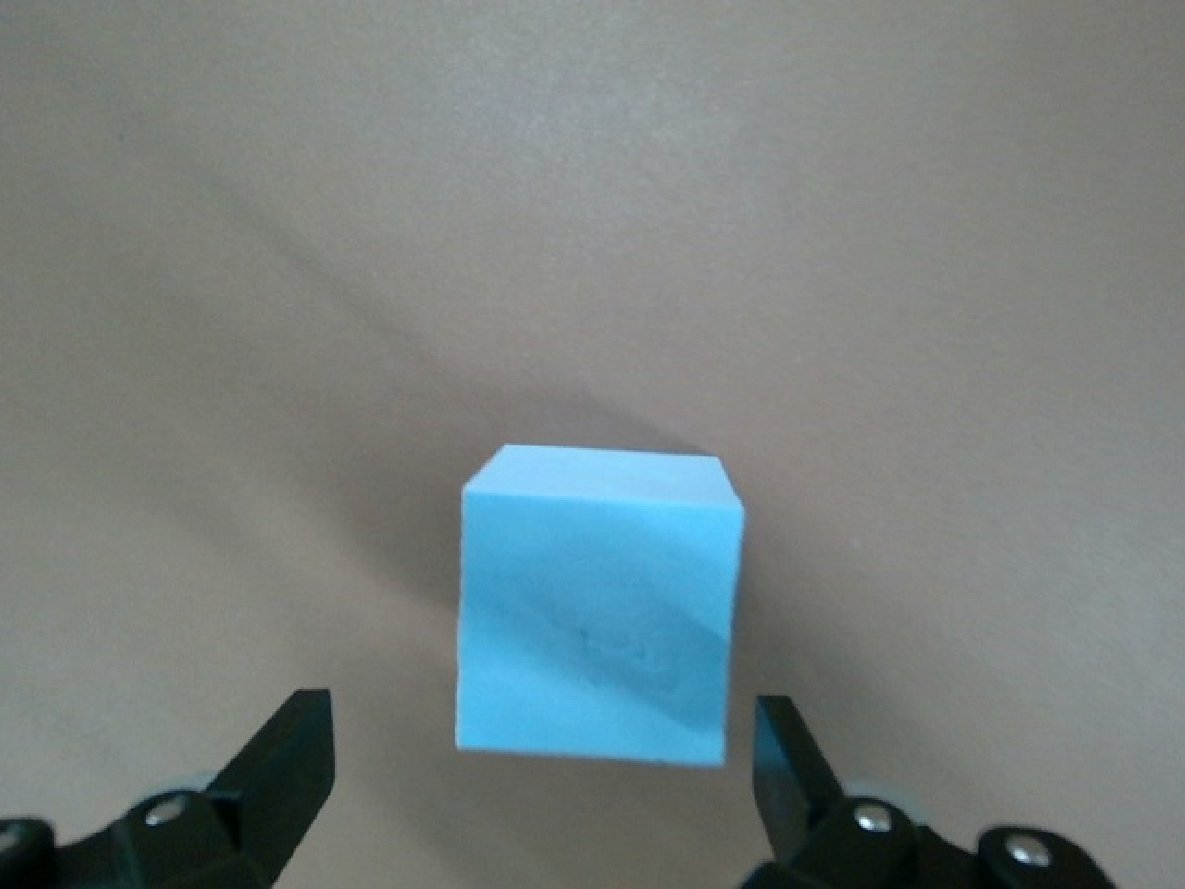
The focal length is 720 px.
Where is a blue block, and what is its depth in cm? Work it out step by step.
Position in the image: (598, 554)
Edge pixels: (462, 594), (732, 612)
Apparent size = √((732 − 462)² + (612 − 594)²) = 271 px
Actual size ≈ 5.7 cm
Depth = focal length × actual size ÷ apparent size = 720 × 5.7 ÷ 271 = 15.1 cm
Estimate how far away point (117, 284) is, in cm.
20.3
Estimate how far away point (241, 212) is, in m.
0.199
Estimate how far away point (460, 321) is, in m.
0.202
